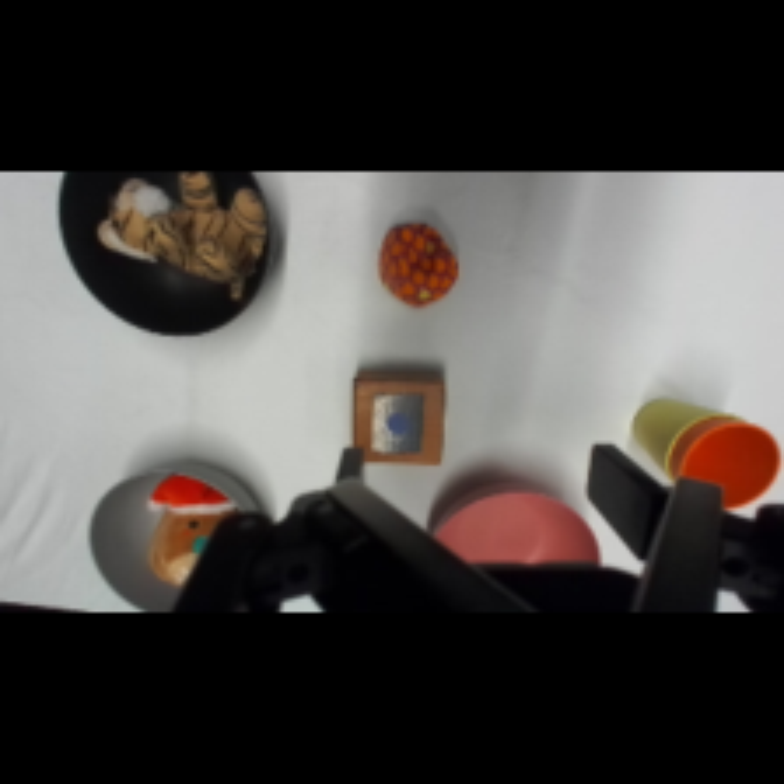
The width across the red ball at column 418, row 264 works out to 68 mm.
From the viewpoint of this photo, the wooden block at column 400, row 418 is 413 mm away.
